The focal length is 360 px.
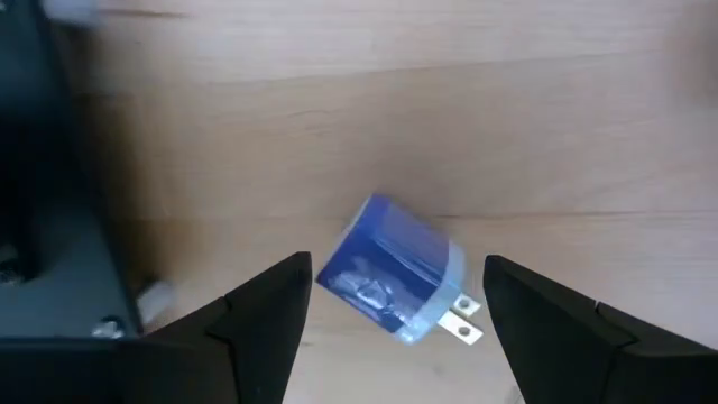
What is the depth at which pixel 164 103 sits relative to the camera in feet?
0.41

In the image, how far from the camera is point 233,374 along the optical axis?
0.06 meters

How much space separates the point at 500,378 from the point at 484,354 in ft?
0.04

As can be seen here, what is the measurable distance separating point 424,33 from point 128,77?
100 mm

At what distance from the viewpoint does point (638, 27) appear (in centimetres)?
9.7

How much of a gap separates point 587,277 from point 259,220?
118 millimetres

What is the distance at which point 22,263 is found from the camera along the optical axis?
0.12 metres

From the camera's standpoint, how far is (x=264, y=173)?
128 mm

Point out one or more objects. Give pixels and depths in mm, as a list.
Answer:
- wooden table (449,124): 113 mm
- small blue plug (389,267): 98 mm

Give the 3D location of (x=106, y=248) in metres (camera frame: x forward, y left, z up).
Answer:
(0.120, 0.086, -0.014)

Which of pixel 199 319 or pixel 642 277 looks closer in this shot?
pixel 199 319

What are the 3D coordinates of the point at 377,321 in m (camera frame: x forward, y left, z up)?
(0.103, -0.004, -0.033)

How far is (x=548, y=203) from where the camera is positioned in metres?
0.12

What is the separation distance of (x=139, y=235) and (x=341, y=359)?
0.10 metres

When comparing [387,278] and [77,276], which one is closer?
[387,278]

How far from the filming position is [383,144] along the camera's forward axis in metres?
0.12

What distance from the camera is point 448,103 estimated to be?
0.11m
